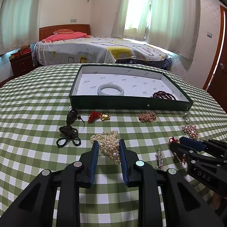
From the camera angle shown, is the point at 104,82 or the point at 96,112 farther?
the point at 104,82

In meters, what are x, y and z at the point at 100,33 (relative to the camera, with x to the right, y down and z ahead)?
(-0.294, -1.961, 2.079)

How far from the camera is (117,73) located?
38.1 cm

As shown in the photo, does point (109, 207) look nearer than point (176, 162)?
Yes

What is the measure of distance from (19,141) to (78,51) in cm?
77.1

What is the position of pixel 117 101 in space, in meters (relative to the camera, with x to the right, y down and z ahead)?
(0.008, -0.023, 0.218)

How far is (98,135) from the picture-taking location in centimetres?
13.5

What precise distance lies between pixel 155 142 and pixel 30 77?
501mm

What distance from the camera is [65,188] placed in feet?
0.151

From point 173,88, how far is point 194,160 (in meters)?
0.308

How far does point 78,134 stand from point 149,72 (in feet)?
1.188

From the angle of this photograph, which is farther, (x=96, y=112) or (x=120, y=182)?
(x=96, y=112)

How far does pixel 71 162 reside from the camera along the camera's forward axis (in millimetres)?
134

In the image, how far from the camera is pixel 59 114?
20.2 centimetres

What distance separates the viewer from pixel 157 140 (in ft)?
0.601

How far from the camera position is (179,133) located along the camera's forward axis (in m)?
0.203

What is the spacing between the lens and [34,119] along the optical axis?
0.180 m
